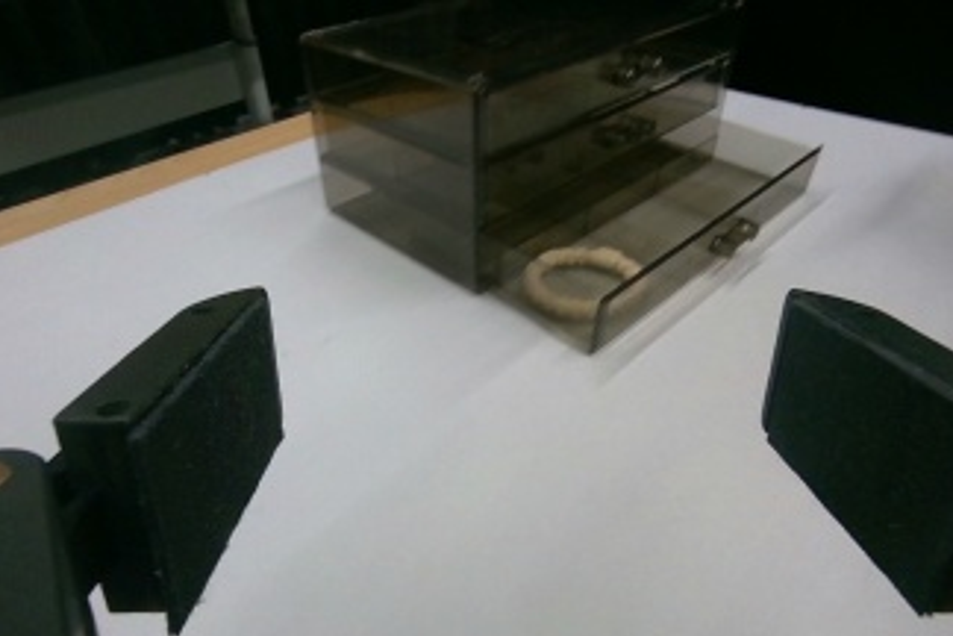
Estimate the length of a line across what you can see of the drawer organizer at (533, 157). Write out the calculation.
Real size ~ 29.4 cm
Edge pixels: (323, 179), (811, 173)
Size in the image = sqrt((811 - 323)**2 + (179 - 173)**2) = 488 px
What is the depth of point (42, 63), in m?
1.70
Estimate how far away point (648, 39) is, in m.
0.33
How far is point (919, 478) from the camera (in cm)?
7.5
